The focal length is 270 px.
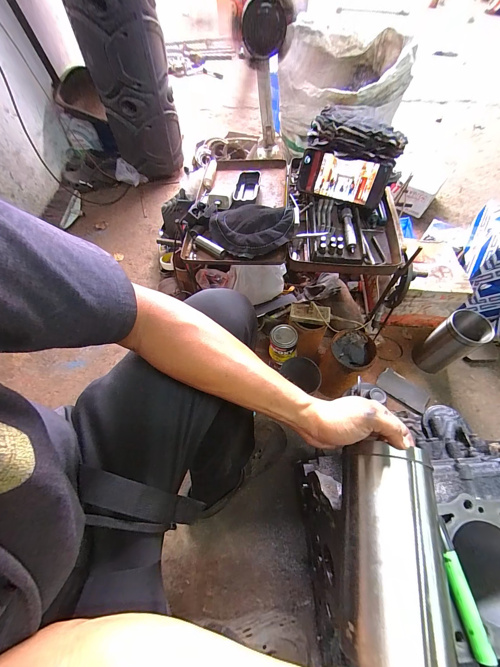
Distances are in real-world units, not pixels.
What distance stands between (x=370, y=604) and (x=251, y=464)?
0.356 m

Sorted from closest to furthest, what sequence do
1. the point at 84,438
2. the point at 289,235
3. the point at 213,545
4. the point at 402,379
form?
the point at 84,438 < the point at 289,235 < the point at 213,545 < the point at 402,379

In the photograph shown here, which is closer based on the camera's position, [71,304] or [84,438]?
[71,304]

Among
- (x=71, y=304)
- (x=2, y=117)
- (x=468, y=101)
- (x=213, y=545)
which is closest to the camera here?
(x=71, y=304)

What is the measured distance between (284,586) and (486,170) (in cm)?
183.3

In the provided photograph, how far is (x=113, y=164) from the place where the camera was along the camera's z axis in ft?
4.063

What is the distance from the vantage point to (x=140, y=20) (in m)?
0.929

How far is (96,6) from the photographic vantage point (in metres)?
0.842

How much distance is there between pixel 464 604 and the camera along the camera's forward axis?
288 mm

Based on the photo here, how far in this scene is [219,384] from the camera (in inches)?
12.36

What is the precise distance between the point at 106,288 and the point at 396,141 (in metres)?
0.547

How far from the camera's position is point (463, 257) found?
0.881 m

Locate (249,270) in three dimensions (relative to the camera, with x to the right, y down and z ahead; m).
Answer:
(-0.001, -0.171, 0.739)

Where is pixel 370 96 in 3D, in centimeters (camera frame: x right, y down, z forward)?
(30.9, -60.8, 70.2)

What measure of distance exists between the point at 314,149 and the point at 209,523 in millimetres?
815

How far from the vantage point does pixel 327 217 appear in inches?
21.08

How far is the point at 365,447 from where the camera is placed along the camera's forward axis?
0.307m

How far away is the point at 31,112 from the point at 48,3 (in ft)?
2.220

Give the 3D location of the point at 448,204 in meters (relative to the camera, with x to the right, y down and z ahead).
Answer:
(0.863, -0.556, 1.176)

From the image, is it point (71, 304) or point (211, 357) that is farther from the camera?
point (211, 357)

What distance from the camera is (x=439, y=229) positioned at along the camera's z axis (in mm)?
949

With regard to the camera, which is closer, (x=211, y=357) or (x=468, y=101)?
(x=211, y=357)

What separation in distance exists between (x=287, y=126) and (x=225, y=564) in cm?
114.7
